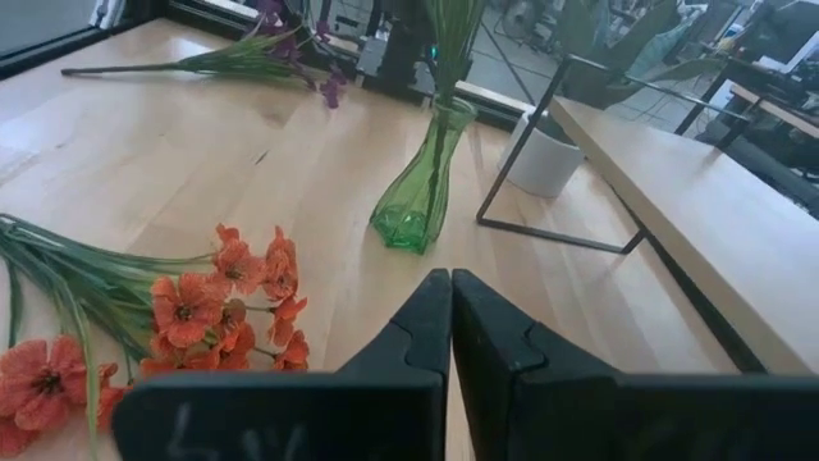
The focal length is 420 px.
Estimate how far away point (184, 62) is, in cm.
47.3
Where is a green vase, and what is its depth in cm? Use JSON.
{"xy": [407, 217], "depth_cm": 35.9}
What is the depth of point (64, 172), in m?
0.306
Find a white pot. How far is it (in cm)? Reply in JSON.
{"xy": [550, 159], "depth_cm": 50.6}
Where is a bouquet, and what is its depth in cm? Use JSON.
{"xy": [172, 309], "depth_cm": 19.9}
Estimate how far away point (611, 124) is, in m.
0.345
